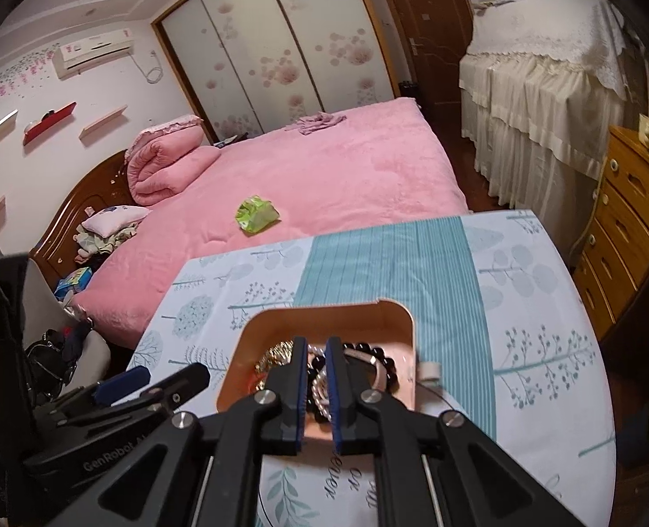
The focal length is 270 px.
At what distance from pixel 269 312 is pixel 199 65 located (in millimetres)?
3083

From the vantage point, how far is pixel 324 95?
219.5 centimetres

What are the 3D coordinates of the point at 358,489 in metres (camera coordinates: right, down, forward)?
(0.030, 0.184, 0.161)

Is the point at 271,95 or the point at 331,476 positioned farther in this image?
the point at 271,95

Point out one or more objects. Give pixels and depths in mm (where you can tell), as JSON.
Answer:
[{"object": "green packet", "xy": [256, 214], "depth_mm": 718}, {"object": "pearl strand", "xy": [321, 387]}, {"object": "pink bed", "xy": [336, 170], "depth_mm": 907}, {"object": "tray", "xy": [397, 314], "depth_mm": 241}]

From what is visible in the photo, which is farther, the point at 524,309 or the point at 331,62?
the point at 331,62

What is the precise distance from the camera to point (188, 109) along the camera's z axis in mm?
2342

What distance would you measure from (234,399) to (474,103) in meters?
2.03

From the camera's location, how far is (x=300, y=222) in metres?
0.72

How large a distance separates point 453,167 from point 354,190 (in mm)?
1350

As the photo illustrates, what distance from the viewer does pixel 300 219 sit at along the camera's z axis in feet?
2.41

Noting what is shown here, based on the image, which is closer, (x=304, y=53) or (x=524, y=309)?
(x=524, y=309)

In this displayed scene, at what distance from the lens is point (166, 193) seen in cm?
155.2

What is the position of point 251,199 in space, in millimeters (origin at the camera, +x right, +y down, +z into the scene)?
(-215, -191, 756)

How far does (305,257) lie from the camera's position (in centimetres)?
40.3

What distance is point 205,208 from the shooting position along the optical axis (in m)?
1.09

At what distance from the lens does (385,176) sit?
0.76m

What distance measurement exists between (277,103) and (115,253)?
205.7cm
